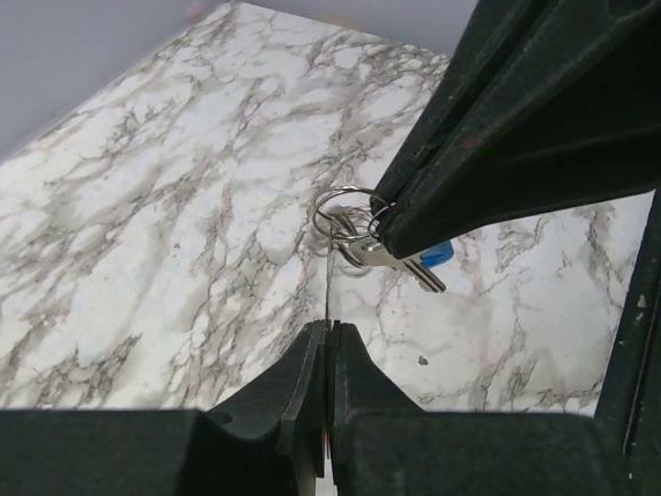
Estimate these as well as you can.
[request] How far forward must the end effector still travel before its fingertips draw even with the silver key? Give it in mm.
[reply] 19 mm.
[request] Is the silver key left or right of the robot hand?
[reply] I'd say right.
